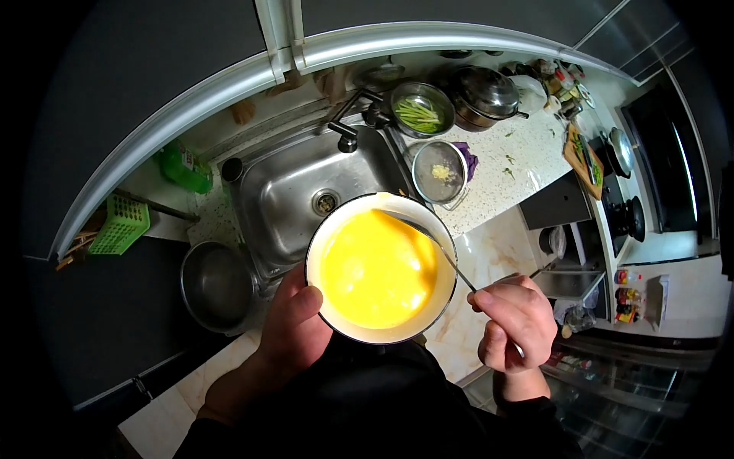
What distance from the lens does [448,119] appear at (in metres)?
0.770

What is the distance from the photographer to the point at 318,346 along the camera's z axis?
21.7cm

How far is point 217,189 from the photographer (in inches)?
24.74

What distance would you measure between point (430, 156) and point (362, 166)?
11.05 inches

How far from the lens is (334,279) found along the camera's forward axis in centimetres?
18.9

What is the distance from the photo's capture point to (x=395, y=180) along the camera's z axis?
0.790 meters

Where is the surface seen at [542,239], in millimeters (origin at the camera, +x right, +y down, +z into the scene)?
(1303, 146, 1564)

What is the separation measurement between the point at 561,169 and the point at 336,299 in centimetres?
118.4

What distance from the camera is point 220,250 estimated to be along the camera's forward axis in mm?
598

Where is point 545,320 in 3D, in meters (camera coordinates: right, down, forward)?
(0.132, 0.079, 0.141)

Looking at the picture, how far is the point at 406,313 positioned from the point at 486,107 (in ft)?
2.401

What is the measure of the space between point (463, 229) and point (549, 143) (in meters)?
0.718

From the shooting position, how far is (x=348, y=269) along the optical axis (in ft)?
0.631

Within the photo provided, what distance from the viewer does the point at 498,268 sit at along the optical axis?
1.543 metres

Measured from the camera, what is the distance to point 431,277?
20.3 cm

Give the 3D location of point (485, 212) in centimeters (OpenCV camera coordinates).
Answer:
(37.2, -3.2, 77.1)
